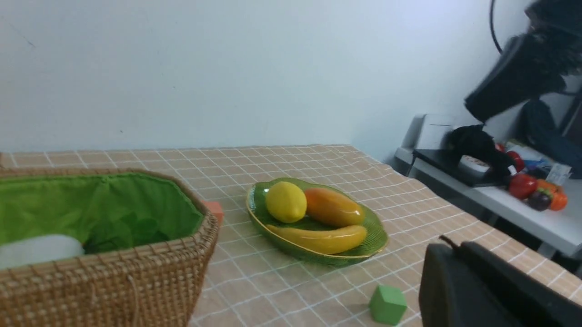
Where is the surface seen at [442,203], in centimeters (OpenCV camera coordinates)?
(38.9, 9.1, 107.9)

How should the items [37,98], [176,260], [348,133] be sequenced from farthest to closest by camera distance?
[348,133], [37,98], [176,260]

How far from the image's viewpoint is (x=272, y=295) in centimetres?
55.0

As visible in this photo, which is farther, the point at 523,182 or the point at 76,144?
the point at 523,182

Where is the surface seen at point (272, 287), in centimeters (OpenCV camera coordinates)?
(-3.0, 16.3, 56.4)

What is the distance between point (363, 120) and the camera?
4.202 feet

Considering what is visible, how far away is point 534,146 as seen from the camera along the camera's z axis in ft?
6.300

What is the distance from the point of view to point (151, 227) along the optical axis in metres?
0.470

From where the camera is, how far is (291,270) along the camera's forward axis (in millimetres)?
611

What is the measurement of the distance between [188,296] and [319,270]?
27.9 cm

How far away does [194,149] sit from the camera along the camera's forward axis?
927 millimetres

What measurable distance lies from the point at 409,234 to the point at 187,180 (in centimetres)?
46.1

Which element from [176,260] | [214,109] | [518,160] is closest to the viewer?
[176,260]

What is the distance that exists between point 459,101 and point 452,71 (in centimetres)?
17.3

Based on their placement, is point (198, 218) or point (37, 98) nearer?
point (198, 218)

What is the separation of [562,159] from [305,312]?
5.957ft

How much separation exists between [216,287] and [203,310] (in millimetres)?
47

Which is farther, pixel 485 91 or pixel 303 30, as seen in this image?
pixel 303 30

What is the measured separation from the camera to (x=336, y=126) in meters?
1.215

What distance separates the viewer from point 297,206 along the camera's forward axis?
685mm

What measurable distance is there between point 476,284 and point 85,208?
44.4 cm

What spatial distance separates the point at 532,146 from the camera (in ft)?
6.321

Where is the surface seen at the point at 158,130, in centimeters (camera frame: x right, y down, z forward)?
(-27.9, -7.8, 84.5)
